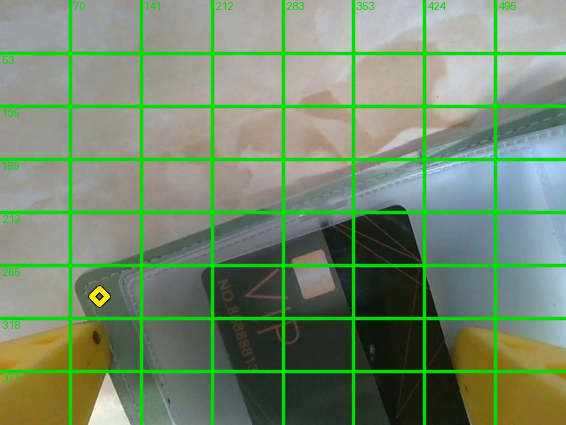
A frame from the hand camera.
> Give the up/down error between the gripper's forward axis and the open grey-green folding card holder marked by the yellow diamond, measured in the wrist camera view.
About 0.010 meters up.
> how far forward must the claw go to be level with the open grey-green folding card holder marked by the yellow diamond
Approx. 0.007 meters.
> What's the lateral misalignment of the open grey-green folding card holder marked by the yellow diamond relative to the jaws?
0.050 meters to the left.
